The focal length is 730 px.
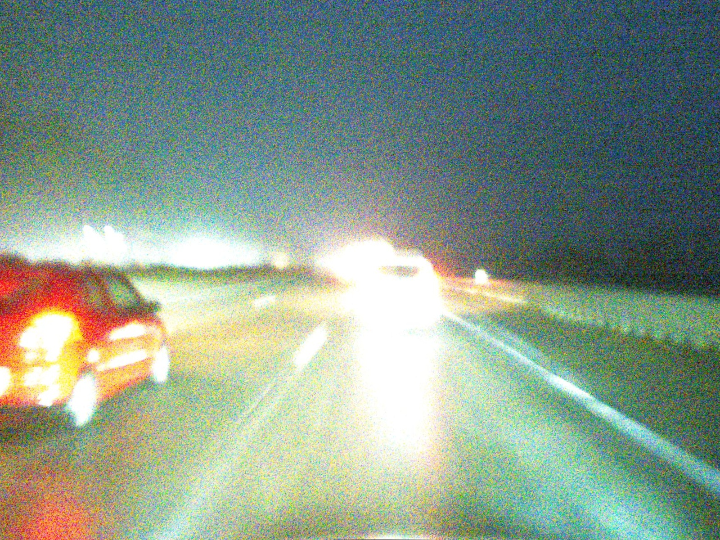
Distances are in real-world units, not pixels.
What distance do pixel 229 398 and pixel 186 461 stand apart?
9.13 ft

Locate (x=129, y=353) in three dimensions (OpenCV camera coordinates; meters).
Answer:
(-2.43, 0.84, 7.74)

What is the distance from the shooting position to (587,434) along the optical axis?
684 cm

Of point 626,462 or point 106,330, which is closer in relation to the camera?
point 626,462

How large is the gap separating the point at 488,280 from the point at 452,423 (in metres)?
33.8

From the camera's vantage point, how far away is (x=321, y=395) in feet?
29.3

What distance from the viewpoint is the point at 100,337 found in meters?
7.09

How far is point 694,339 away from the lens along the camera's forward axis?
14.3m

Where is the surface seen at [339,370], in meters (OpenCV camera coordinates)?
(-0.31, 1.46, 11.06)

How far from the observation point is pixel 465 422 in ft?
24.9

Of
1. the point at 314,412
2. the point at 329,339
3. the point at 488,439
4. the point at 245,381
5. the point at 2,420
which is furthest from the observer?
the point at 329,339

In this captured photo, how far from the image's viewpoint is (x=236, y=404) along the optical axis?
8326 mm

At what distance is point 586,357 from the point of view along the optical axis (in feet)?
42.7

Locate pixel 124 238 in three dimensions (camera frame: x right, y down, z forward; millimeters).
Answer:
(-20966, -2681, 65418)

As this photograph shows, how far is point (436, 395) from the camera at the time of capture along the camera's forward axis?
9.00 m

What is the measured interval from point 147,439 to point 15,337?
1581 mm

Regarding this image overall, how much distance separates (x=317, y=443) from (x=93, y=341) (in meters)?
2.32

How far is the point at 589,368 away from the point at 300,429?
6.01 metres

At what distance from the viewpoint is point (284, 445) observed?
6.42 m

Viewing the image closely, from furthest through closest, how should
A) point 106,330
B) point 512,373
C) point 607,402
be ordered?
point 512,373
point 607,402
point 106,330

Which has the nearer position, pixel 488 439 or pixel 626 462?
pixel 626 462

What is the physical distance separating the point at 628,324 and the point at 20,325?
49.4 feet
